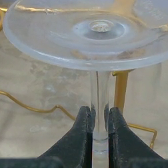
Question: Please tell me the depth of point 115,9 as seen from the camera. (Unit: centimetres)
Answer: Estimated at 13.9 centimetres.

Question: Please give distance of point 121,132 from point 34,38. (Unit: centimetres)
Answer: That's roughly 5.7 centimetres.

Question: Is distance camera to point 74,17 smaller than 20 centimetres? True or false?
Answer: true

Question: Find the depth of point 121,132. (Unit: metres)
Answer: Point 121,132 sits about 0.103 metres away.

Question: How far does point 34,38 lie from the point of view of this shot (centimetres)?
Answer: 12.0 centimetres.

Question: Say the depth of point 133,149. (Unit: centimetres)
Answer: Close to 8.6 centimetres.

